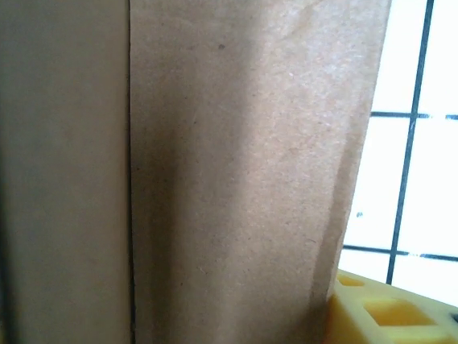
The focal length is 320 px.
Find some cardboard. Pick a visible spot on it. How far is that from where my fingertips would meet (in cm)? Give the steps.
Where the fingertips would meet: pixel (224, 281), depth ~ 9.4 cm
Cardboard: pixel (254, 64), depth ~ 6.2 cm
Forward = object depth - fingertip depth = 6.2 - 9.4 = -3.2 cm
Right of the fingertips ~ 0.5 cm
Down from the fingertips ~ -5.4 cm
Total distance = sqrt(forward**2 + right**2 + down**2) = sqrt((-3.2)**2 + 0.5**2 + (-5.4)**2) = 6.3 cm
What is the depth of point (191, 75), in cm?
6.3
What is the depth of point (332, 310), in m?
0.074
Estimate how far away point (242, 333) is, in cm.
7.4
